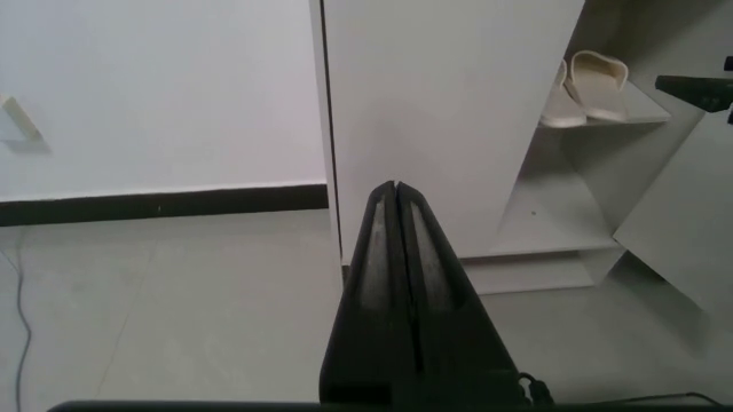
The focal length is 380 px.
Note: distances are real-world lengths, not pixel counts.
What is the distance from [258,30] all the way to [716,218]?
595 millimetres

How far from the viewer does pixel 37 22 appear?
0.47 metres

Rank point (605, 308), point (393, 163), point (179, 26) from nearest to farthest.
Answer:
point (393, 163) < point (179, 26) < point (605, 308)

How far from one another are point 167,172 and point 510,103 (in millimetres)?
552

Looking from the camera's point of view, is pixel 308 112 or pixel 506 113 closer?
pixel 506 113

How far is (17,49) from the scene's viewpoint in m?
0.49

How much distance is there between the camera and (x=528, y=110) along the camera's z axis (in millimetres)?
356

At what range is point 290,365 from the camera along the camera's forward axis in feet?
1.78

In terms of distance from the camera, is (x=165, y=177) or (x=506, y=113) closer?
(x=506, y=113)

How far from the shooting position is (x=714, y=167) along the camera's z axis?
1.311 ft

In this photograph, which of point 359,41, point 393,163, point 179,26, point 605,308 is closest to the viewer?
point 359,41

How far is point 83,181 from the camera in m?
0.63

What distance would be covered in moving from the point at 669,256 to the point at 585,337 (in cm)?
18.1

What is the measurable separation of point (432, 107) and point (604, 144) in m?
0.36

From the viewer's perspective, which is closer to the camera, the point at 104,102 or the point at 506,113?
the point at 506,113

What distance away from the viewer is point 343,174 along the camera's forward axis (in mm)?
390

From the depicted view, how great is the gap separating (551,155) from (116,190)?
29.91 inches

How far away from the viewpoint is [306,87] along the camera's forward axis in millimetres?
554

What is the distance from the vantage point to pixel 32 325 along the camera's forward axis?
0.57 meters

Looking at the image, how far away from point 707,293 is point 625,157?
0.20m

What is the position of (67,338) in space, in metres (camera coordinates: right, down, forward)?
(-0.450, 0.195, 0.563)

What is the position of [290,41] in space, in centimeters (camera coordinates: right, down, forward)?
(-9.9, -23.0, 50.8)

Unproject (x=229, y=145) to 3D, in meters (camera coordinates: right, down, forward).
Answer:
(-0.219, -0.106, 0.613)
